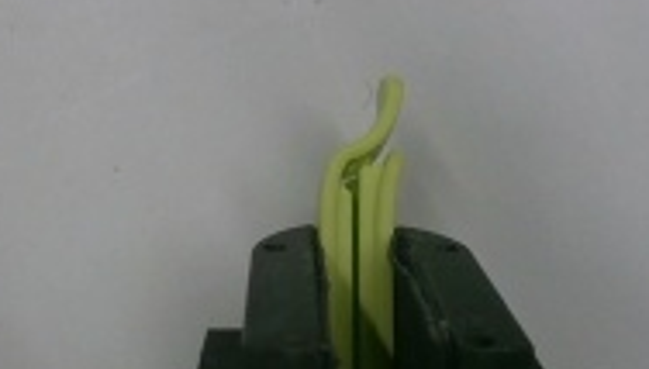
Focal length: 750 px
Q: what's the real distance pixel (236,91) to pixel (346,332)
Measure in metres. A rough figure will do. Answer in JSON.
A: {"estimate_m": 0.06}
Q: Camera distance of pixel (322,43), in metres? A rough figure will do. Answer in JSON.
A: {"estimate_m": 0.13}
Q: Work out how far the small yellow-green plastic clip located at (360,284) is from the camera's viewpoint. Measure in metres. A rough figure will do. Answer in JSON.
A: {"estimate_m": 0.09}
Q: I'd like to know the distance between pixel (236,284) and pixel (353,105). Measure in metres. A rough figure will do. Answer in JSON.
A: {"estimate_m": 0.04}
Q: Is the separation between pixel (453,136) and the camera under 0.08 m? Answer in JSON.
A: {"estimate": false}
Q: Q: distance between pixel (322,43) and the small yellow-green plastic clip located at (360,284), in metres? A rough figure will do. Answer in JSON.
A: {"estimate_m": 0.06}
Q: dist pixel (163,205) to pixel (453,136), in metres? A rough figure will do. Answer in JSON.
A: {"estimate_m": 0.05}
